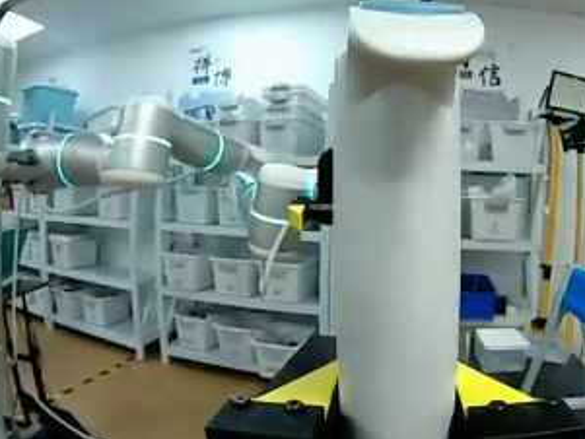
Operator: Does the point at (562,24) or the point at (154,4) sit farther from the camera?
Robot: The point at (154,4) is further away.
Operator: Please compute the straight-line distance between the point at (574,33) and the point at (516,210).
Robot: It comes to 158 centimetres.
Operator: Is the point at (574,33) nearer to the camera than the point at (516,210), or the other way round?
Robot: The point at (516,210).
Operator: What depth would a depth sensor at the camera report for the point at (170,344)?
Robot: Looks like 271 centimetres.
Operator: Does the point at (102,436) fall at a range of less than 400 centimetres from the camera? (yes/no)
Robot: yes
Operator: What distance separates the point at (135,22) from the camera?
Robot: Around 319 centimetres.
